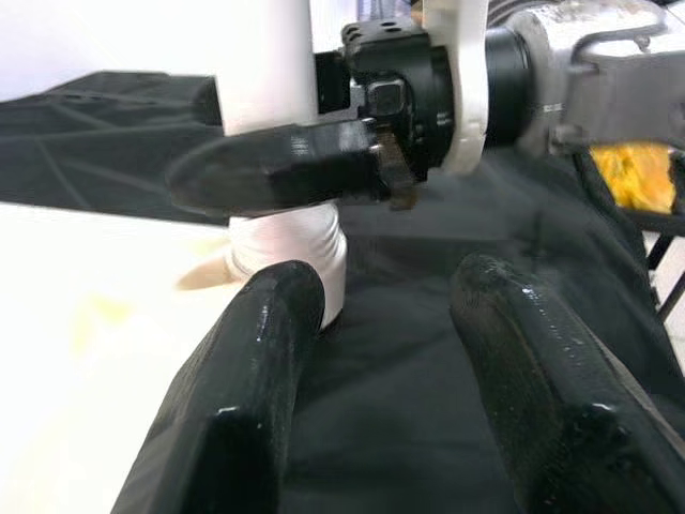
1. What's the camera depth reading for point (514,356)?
I'd say 6.7 cm.
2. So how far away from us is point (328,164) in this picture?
The camera is 13.2 cm from point (328,164).
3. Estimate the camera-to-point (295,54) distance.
I'd estimate 14.9 cm.
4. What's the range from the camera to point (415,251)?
Maybe 27.7 cm.
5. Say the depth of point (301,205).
It's 13.9 cm away.
